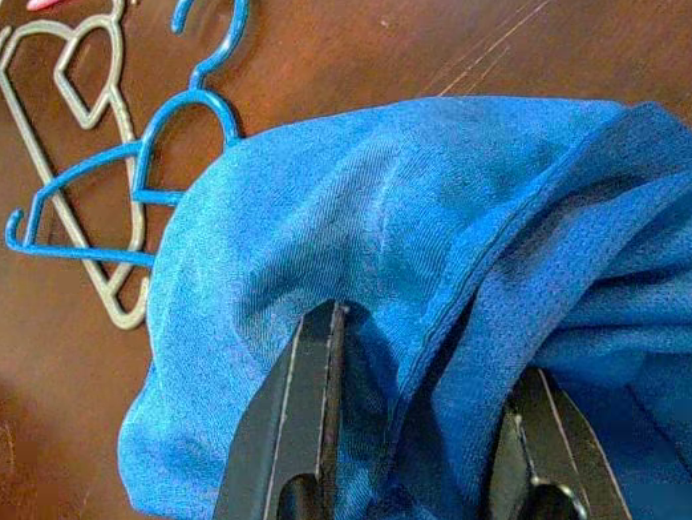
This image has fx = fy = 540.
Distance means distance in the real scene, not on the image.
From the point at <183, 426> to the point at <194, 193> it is 2.3 inches.
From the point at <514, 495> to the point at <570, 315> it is 1.2 inches.
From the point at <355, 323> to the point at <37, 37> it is 16.3 inches.
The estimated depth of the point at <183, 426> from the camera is 4.8 inches.
